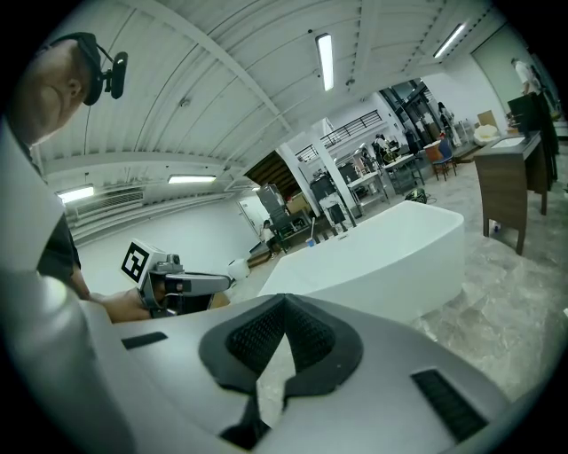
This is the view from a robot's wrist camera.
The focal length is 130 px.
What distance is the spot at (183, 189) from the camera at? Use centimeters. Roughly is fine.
284 cm
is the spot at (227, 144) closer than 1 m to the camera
No
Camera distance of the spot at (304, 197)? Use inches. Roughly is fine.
138 in
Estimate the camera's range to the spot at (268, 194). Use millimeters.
3945 mm
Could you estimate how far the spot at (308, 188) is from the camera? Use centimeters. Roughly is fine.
367 cm
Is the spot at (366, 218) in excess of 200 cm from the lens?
Yes
